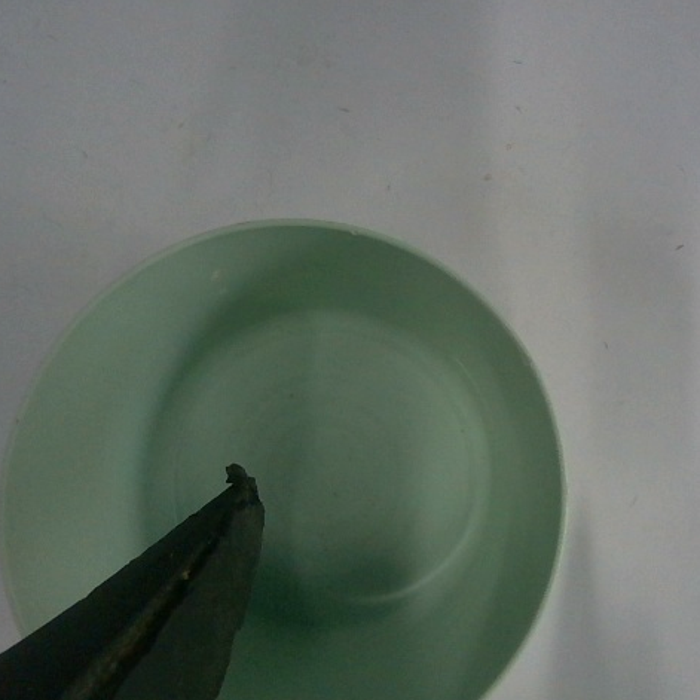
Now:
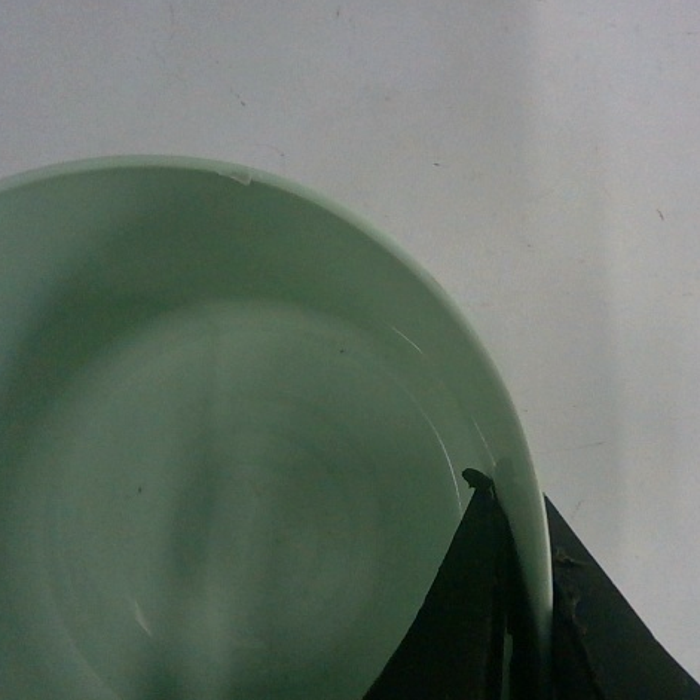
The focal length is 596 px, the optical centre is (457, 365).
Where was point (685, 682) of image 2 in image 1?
on the gripper
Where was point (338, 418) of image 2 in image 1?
[369, 481]
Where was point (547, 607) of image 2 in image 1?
on the gripper
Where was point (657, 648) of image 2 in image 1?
on the gripper
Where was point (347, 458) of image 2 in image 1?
[373, 510]
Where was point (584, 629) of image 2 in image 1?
on the gripper
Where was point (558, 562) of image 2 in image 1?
on the gripper
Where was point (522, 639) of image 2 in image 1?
on the gripper
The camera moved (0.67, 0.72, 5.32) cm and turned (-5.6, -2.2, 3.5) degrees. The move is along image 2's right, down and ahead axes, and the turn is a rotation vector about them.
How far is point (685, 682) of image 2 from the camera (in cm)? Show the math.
Same point in image 1: it moves with the camera, so can't triangulate
Depth ≈ 6.1 cm
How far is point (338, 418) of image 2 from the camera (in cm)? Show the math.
Same point in image 1: (369, 481)
Lens distortion: small
With the camera's turn undone = (369, 481) rotated by (5.6, 2.2, -3.5) degrees = (399, 425)
Parallax in x = 399 - 338 = 61 px
Pixels from centre = 399 - 457 = -58 px
Depth = (focal length * move right - pixels from centre * move ahead) / parallax = (596 * 0.67 - (-58) * 5.32) / 61 = (399.32 - (-308.56)) / 61 = 707.88 / 61 = 11.6 cm
